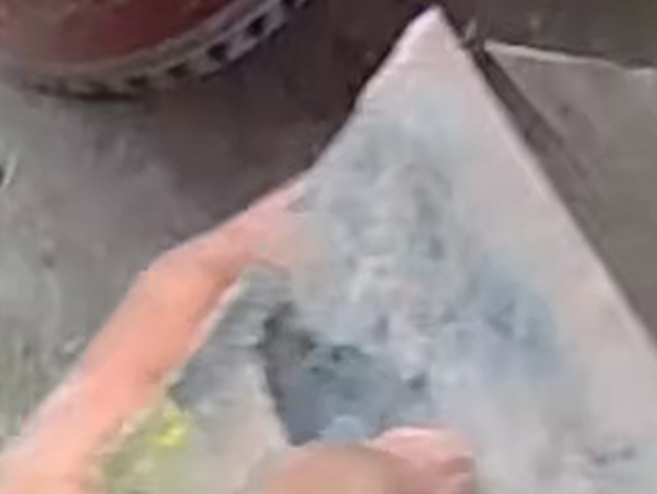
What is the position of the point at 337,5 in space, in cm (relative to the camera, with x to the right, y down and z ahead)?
(0.3, -7.8, 54.4)

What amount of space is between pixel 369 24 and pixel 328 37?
14mm

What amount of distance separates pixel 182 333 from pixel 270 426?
0.067ft

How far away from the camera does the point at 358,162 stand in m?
0.274

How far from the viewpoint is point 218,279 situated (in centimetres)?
25.8

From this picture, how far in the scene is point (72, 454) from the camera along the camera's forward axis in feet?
0.790

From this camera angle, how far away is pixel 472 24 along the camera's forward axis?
539 mm

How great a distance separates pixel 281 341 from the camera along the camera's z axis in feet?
0.854

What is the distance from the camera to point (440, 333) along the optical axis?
0.906ft

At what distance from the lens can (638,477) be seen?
0.292 m

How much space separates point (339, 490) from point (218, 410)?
28 mm

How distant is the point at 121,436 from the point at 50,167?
32.5 centimetres

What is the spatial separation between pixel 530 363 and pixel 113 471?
0.081m

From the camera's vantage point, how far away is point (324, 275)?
0.266 meters

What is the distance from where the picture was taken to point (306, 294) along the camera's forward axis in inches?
10.38

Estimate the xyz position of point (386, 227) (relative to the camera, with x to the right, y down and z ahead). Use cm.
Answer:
(1.0, -0.3, 27.4)

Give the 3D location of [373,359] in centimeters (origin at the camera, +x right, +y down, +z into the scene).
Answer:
(0.7, 1.8, 26.8)
